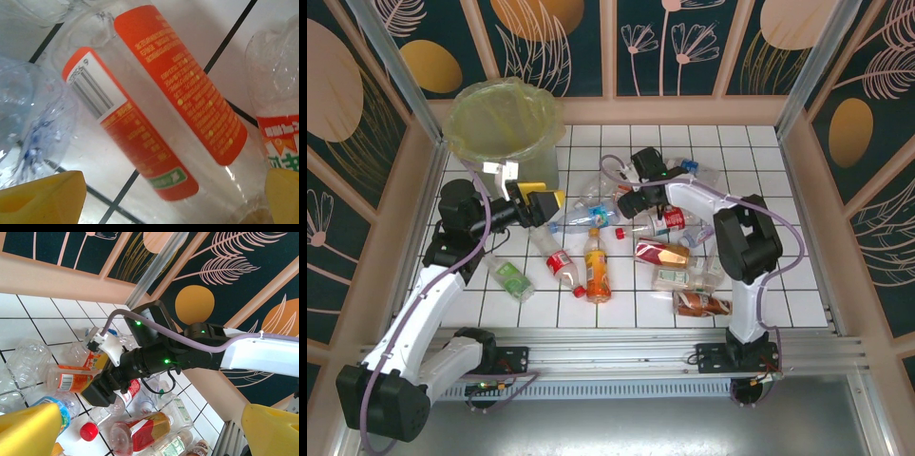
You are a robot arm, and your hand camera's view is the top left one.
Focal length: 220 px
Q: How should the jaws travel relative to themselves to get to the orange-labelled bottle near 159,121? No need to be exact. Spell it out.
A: Left: zero inches, up: one inch, forward: zero inches
